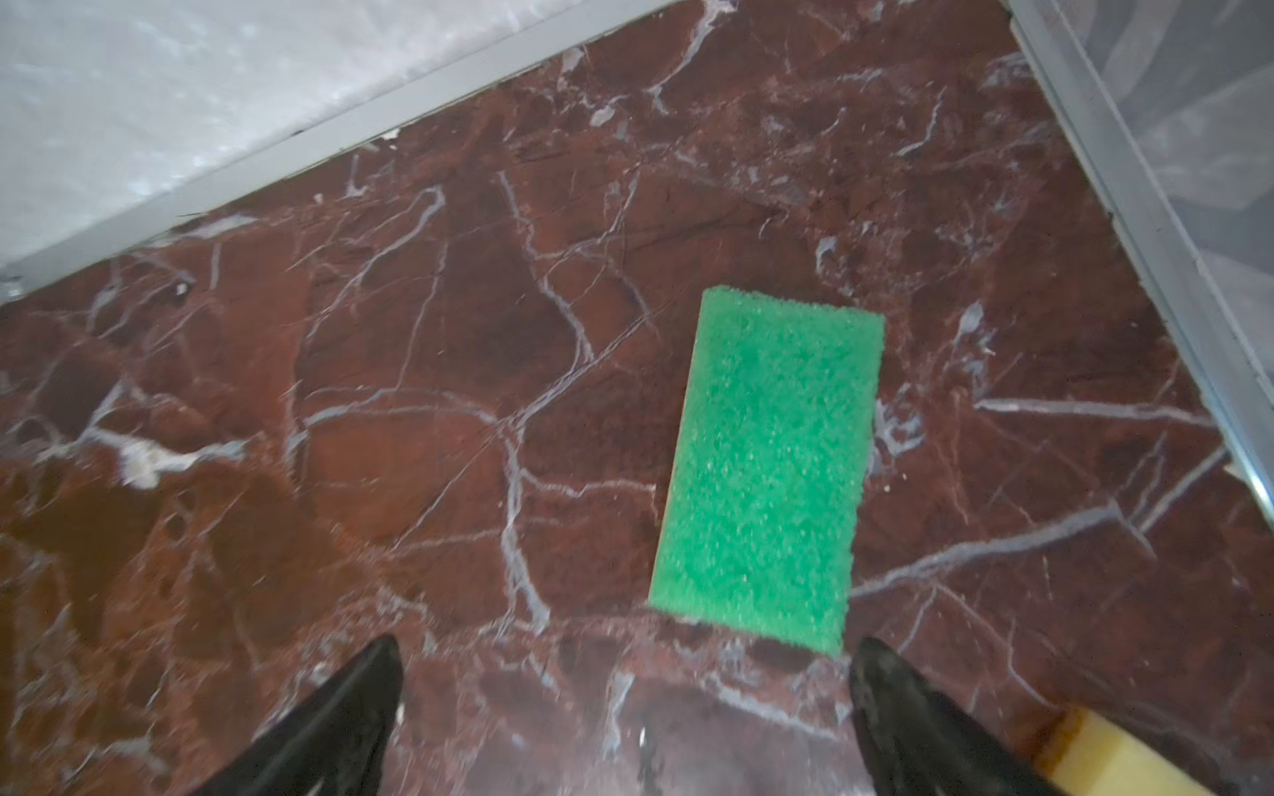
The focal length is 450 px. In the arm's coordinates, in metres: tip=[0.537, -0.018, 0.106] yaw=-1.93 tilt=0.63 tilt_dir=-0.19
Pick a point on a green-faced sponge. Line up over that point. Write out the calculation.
Green-faced sponge: pixel (768, 469)
Where the gripper would land: (643, 566)
Error right in the picture: about 0.049 m
Error up in the picture: about 0.038 m
Picture right, in the arm's axes = (cos(yaw), sin(yaw)) = (cos(-1.93), sin(-1.93)) = (-0.352, -0.936)
Picture up, in the arm's axes = (-sin(yaw), cos(yaw)) = (0.936, -0.352)
Move = error right * picture right + error up * picture up = 0.049 * (-0.352, -0.936) + 0.038 * (0.936, -0.352) = (0.018, -0.059) m
New position = tip + move = (0.537, -0.018) + (0.018, -0.059) = (0.555, -0.077) m
Distance to move = sqrt(0.018^2 + (-0.059)^2) = 0.062 m
Lined up already (within 0.02 m)? 0.062 >= 0.02, so no
